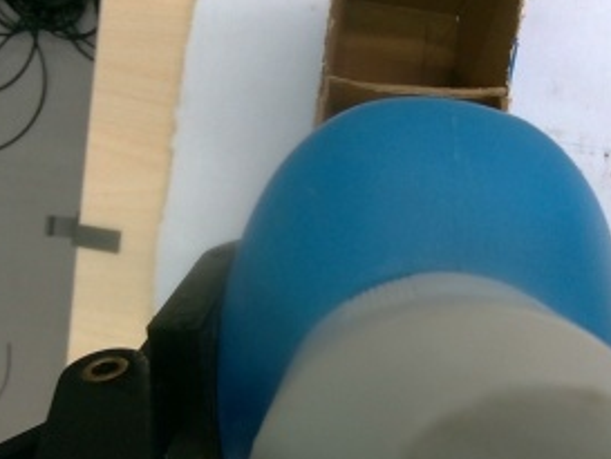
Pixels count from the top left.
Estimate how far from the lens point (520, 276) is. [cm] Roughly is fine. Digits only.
7
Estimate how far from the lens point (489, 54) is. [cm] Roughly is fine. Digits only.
29
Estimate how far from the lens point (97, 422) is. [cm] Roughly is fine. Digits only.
7
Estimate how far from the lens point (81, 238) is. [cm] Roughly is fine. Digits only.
44
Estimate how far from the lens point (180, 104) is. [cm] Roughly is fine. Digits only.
42
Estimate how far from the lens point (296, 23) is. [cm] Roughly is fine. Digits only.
41
